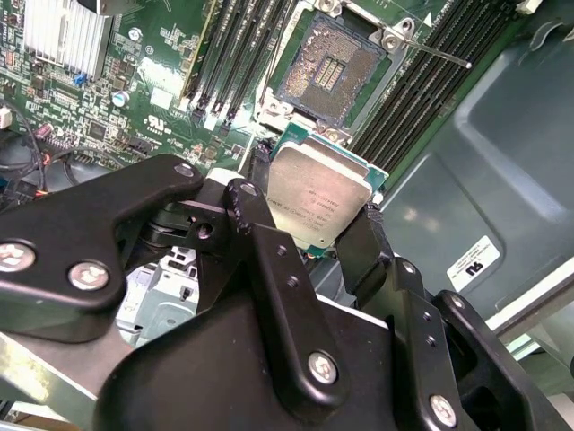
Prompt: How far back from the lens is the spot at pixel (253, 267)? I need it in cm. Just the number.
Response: 8

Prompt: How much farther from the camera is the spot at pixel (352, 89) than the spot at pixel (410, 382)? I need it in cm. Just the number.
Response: 17

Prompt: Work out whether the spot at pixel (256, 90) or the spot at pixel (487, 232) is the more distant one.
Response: spot at pixel (256, 90)

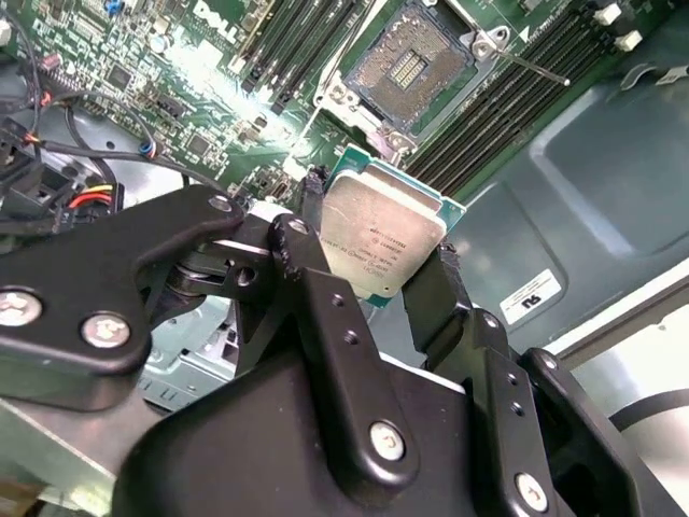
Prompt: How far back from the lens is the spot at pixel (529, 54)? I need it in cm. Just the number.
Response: 24

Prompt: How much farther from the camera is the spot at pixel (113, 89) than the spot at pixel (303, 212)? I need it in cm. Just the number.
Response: 13

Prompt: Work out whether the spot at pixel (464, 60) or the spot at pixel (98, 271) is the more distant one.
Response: spot at pixel (464, 60)

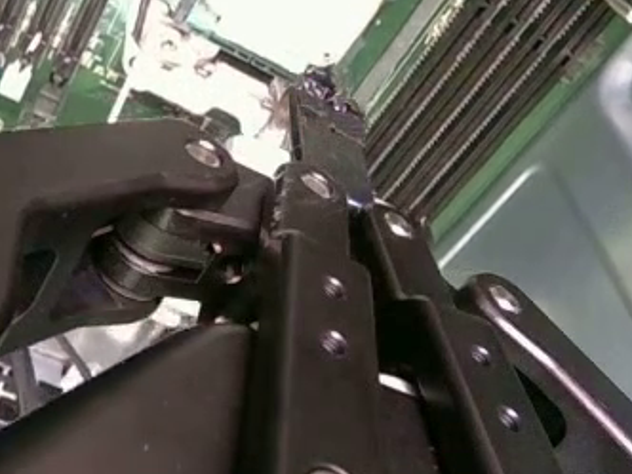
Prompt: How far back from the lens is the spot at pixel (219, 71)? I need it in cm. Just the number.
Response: 21

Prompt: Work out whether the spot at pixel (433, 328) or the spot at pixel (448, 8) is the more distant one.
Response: spot at pixel (448, 8)

